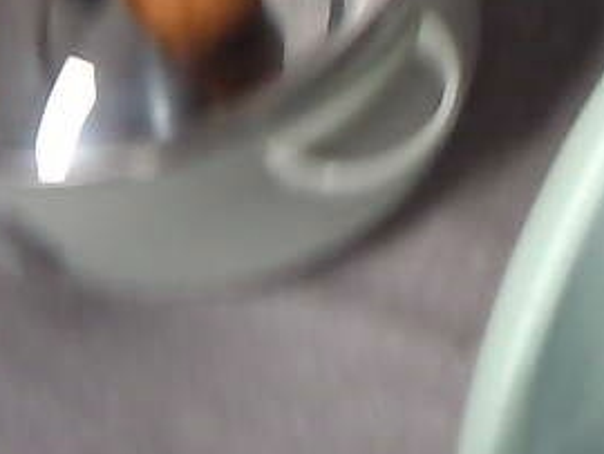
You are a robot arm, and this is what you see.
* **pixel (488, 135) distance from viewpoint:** 0.448 metres
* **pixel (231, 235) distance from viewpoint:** 0.361 metres
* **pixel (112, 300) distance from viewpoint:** 0.458 metres
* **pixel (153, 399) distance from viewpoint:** 0.436 metres
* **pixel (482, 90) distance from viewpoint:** 0.458 metres
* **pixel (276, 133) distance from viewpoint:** 0.325 metres
